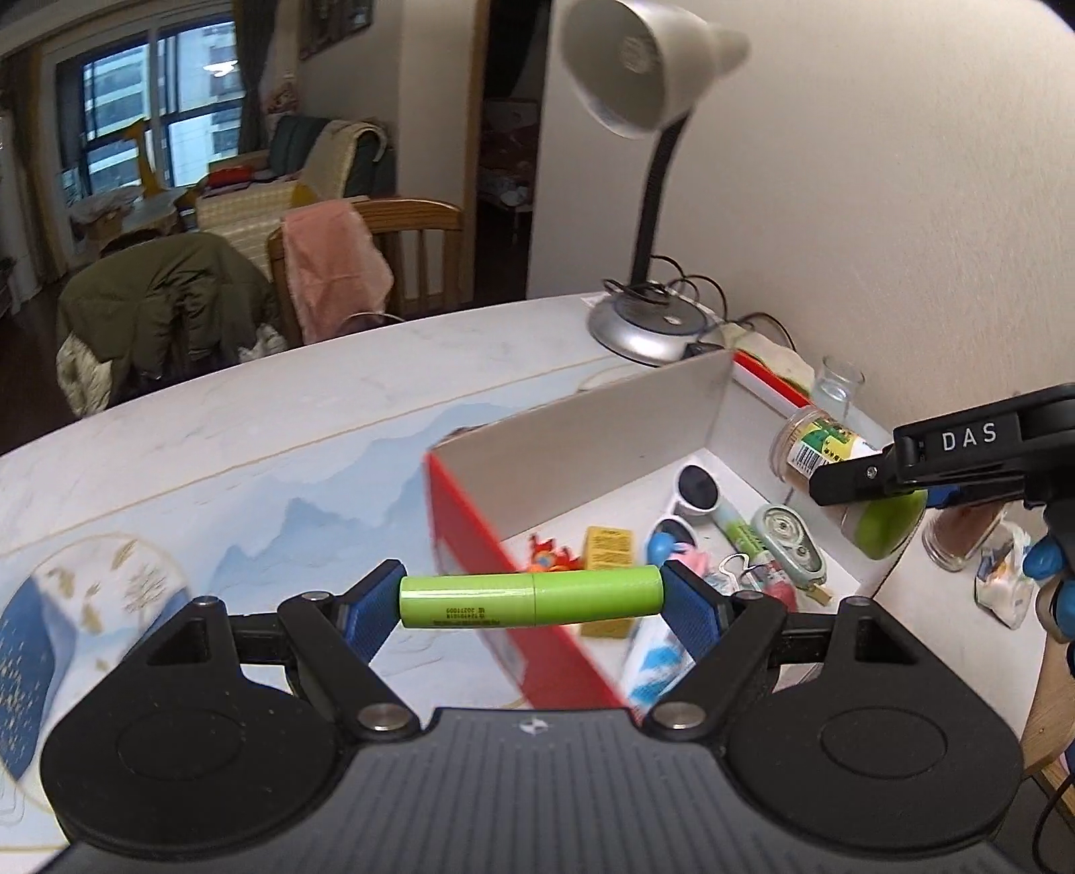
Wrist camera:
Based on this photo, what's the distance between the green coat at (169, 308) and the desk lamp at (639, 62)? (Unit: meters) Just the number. 1.092
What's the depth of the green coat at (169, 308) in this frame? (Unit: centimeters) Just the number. 90.9
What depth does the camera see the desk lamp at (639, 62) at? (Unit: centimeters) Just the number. 33.6
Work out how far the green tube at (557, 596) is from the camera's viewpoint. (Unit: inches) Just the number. 5.3
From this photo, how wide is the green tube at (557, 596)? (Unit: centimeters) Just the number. 1.5
